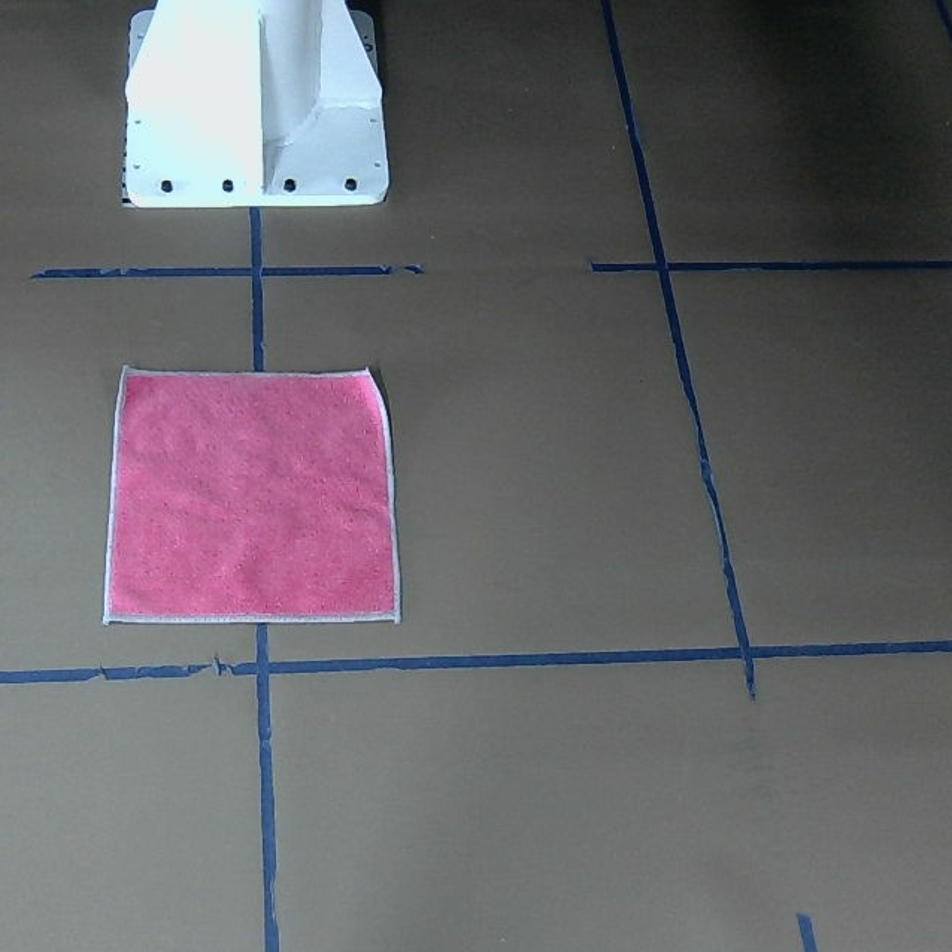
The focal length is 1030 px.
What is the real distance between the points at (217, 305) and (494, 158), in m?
0.340
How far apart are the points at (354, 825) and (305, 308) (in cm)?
48.4
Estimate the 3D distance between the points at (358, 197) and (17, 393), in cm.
38.6
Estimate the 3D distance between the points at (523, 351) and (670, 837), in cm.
45.4
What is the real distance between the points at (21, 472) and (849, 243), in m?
0.850
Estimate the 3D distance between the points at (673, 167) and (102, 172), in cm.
58.9
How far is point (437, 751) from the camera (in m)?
0.814
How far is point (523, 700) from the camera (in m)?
0.836
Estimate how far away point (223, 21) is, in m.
0.917
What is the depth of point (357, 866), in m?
0.779
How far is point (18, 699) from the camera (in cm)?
81.6
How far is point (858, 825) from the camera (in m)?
0.808
